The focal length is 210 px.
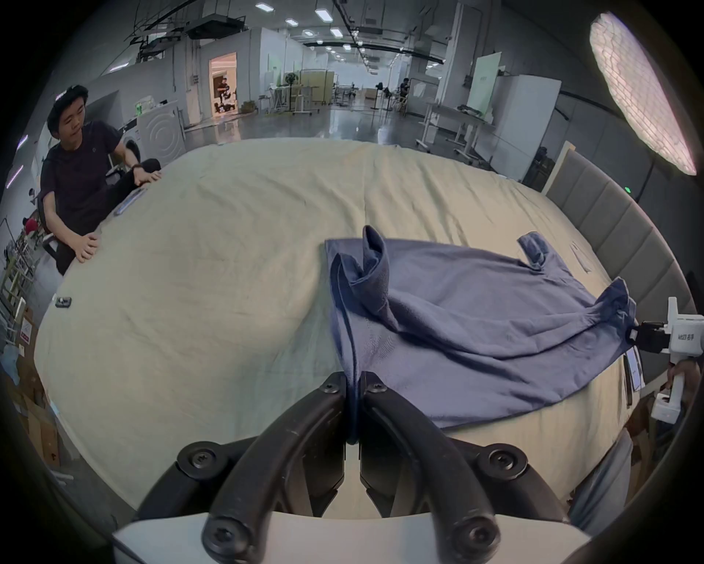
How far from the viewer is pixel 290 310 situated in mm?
246

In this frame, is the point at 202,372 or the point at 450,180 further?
the point at 450,180

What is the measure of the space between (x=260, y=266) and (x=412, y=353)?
0.234 m

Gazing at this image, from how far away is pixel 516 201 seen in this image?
1.968 ft

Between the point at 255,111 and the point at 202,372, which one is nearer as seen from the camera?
the point at 202,372

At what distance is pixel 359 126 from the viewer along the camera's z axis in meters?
3.212

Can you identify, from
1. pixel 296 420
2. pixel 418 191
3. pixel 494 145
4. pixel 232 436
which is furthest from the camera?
pixel 494 145

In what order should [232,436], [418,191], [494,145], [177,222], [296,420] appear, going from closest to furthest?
[296,420], [232,436], [177,222], [418,191], [494,145]

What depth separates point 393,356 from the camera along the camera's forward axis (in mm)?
211

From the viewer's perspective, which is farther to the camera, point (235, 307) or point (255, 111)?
point (255, 111)

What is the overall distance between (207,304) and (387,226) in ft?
1.040

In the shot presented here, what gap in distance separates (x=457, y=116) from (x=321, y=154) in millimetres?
2908

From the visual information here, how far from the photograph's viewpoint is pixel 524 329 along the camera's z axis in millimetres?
242

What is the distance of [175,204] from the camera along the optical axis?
1.255ft

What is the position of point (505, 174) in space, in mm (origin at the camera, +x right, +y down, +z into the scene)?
(2198, -1556, 2196)

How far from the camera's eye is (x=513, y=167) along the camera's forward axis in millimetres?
2003

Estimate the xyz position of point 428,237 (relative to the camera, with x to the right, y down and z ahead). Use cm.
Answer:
(14.1, -8.3, 36.2)

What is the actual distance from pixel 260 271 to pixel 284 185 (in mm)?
263

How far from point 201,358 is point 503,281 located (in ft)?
1.538

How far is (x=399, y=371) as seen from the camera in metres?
0.201

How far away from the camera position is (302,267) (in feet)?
0.950

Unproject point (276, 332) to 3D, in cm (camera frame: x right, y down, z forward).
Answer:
(-8.8, 5.7, 22.7)

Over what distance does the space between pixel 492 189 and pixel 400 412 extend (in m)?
0.852
